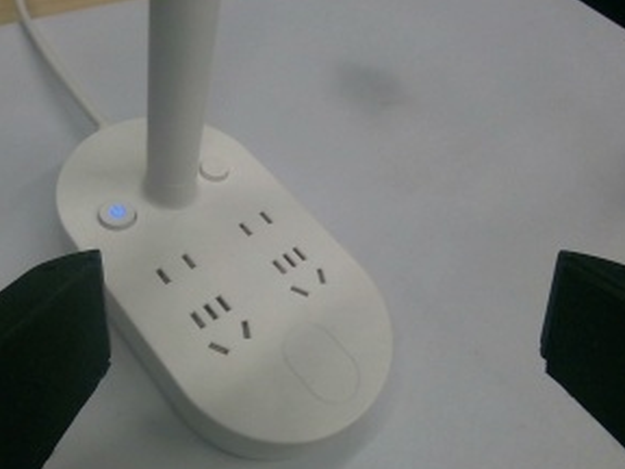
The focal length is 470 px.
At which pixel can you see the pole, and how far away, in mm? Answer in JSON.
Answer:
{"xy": [176, 83], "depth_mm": 159}

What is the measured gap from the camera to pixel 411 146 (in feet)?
1.092

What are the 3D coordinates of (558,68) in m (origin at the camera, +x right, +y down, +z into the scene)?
(0.231, -0.156, 0.457)

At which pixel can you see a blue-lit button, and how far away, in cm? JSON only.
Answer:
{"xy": [113, 213], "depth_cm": 19.7}

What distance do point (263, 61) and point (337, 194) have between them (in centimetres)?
12.6

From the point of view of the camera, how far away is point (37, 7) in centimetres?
33.3

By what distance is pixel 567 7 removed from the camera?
54.7 centimetres

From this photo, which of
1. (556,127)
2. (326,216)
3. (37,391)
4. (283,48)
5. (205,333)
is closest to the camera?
(37,391)

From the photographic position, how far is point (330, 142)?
31.3 cm

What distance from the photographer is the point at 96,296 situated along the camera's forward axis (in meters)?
0.082

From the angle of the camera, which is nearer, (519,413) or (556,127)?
(519,413)

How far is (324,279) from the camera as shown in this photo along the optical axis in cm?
21.2

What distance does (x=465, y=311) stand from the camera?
0.870ft

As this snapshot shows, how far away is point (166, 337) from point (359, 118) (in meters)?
0.218

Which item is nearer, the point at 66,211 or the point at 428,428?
the point at 66,211

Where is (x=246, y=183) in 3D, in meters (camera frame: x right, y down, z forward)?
(-0.033, -0.025, 0.230)

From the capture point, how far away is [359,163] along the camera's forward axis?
0.309m

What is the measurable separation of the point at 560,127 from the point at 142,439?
15.29 inches

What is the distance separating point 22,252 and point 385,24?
0.345m
